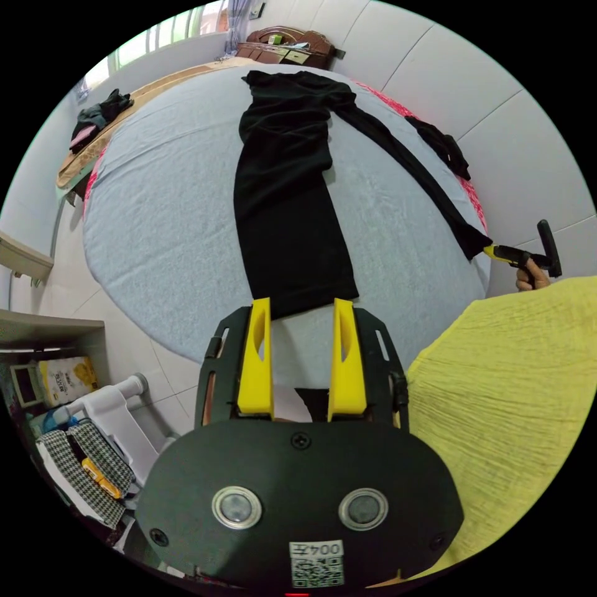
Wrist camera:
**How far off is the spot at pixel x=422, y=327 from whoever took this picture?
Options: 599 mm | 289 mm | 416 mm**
289 mm

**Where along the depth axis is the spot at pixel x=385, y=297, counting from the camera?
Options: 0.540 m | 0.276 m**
0.276 m

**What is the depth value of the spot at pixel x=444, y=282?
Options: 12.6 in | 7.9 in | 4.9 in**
12.6 in

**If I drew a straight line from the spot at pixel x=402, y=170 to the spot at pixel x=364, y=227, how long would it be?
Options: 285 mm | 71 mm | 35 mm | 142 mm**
285 mm

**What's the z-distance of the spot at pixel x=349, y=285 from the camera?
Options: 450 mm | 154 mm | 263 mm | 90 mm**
263 mm

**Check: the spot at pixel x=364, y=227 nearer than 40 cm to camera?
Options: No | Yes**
Yes

